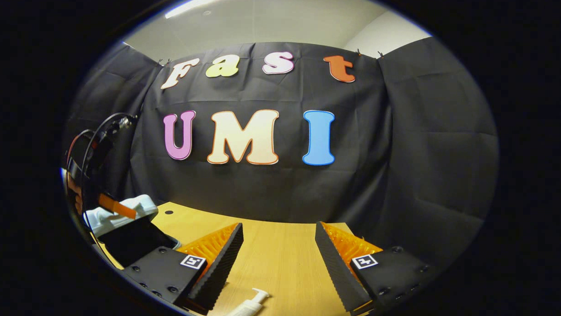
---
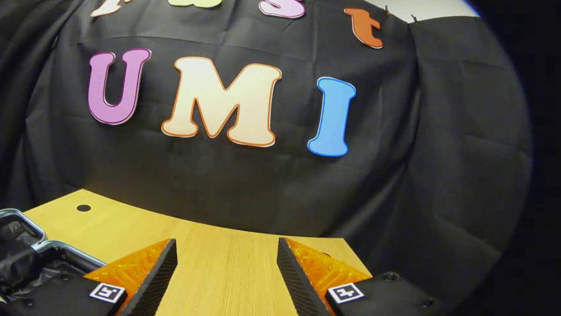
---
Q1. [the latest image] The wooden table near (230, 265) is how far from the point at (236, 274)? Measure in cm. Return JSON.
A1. {"value_cm": 4.0}

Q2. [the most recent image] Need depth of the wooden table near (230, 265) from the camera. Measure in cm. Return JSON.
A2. {"value_cm": 50.2}

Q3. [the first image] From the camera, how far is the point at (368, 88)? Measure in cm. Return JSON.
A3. {"value_cm": 75.1}

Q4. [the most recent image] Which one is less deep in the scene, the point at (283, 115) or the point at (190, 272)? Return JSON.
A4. {"value": "point at (190, 272)"}

